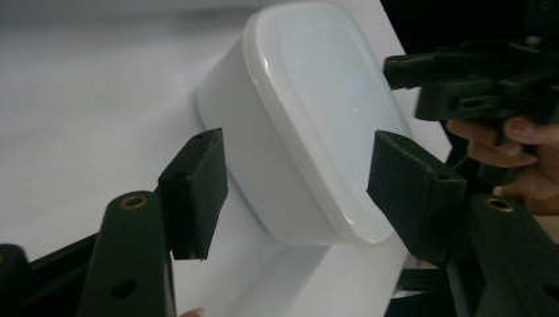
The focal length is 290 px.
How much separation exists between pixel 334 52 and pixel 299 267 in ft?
0.438

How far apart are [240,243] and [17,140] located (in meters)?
0.107

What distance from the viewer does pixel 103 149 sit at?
12.3 centimetres

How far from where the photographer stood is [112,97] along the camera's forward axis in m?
0.132

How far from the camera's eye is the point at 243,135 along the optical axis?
0.147 metres

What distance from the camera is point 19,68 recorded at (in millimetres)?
111

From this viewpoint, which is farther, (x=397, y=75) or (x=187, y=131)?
(x=397, y=75)

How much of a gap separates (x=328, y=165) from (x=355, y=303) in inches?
5.31

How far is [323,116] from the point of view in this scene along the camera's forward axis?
140 mm

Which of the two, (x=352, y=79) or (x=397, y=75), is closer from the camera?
(x=352, y=79)

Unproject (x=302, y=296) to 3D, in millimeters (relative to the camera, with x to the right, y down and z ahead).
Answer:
(15, 87, 179)

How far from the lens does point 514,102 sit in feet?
0.535

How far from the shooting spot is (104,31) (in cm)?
13.8

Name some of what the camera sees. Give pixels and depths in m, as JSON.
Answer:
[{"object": "box", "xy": [310, 124], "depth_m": 0.132}]

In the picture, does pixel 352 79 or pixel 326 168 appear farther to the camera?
pixel 352 79

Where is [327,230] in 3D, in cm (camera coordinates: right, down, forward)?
(2.5, 3.7, 14.4)

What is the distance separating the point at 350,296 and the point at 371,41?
12.28 inches

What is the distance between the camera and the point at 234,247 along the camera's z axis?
0.155m
